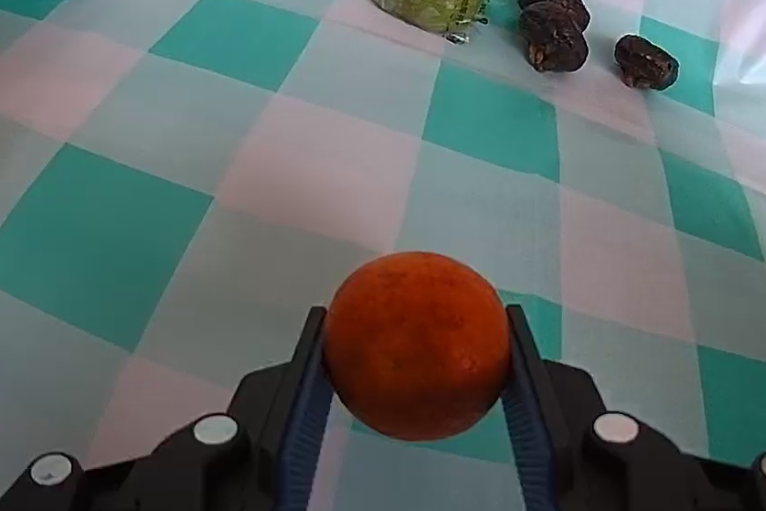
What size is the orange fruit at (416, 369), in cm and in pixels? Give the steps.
Real size ≈ 3.5 cm
Opposite edges: (416, 252), (416, 441)
Apparent size = 441 − 252 = 189 px
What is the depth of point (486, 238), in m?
0.187
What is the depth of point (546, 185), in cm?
21.5
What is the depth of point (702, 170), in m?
0.262
